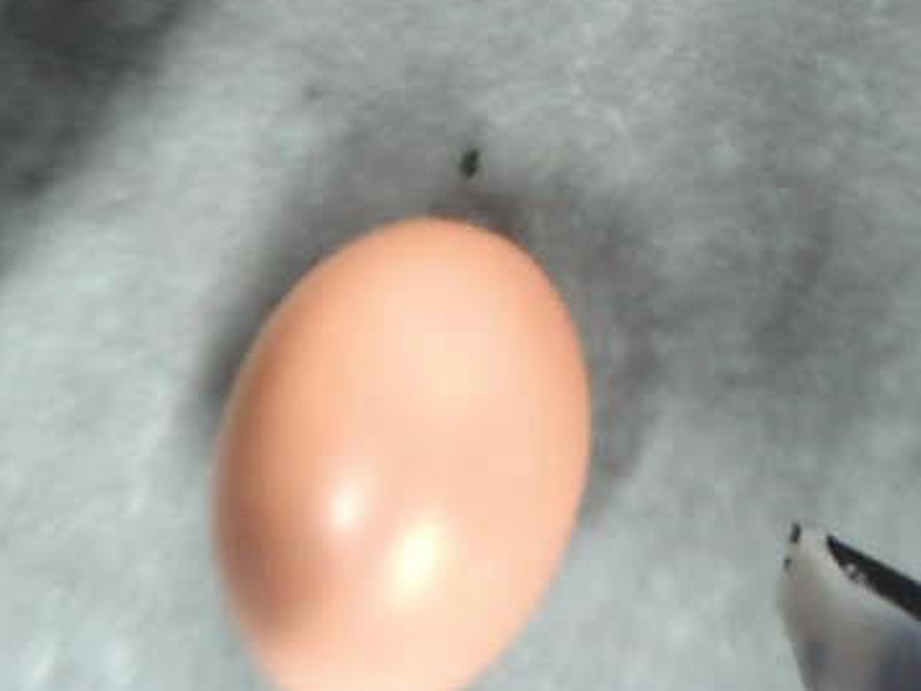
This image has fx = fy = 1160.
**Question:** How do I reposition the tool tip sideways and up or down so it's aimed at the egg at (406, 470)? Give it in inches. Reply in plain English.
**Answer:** Needs 0.1 inches right and 0.4 inches up to point at the egg at (406, 470).

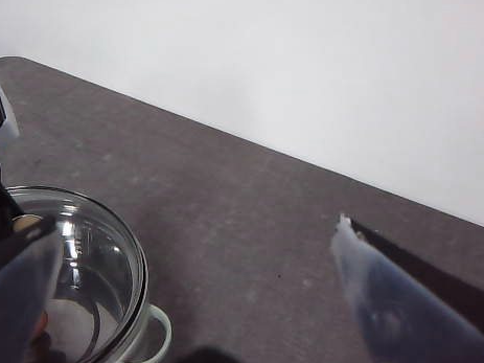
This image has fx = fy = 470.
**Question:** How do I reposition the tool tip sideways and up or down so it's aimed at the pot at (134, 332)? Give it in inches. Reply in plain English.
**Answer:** Needs 2.4 inches left and 10.5 inches down to point at the pot at (134, 332).

